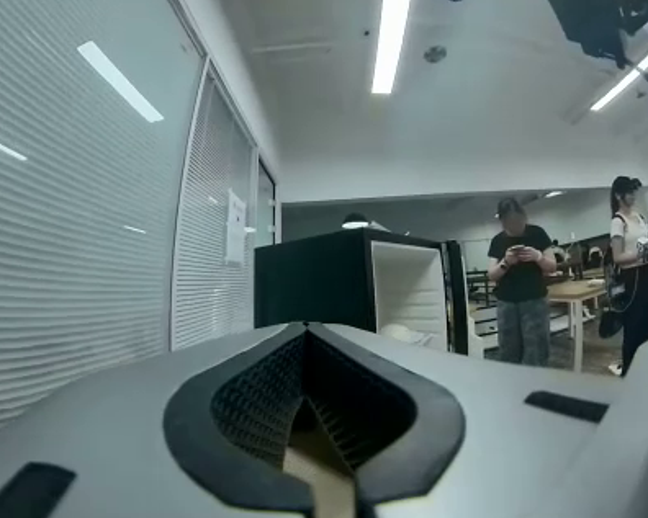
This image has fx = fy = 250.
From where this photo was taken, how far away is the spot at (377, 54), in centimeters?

Maybe 156.0 cm.

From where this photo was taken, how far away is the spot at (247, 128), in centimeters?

Maybe 179.2 cm.

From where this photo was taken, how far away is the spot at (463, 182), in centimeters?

Maybe 307.5 cm.

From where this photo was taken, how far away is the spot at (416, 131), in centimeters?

Maybe 312.1 cm.

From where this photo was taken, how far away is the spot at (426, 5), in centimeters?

Maybe 160.9 cm.

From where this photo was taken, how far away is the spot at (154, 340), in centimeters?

Maybe 82.5 cm.

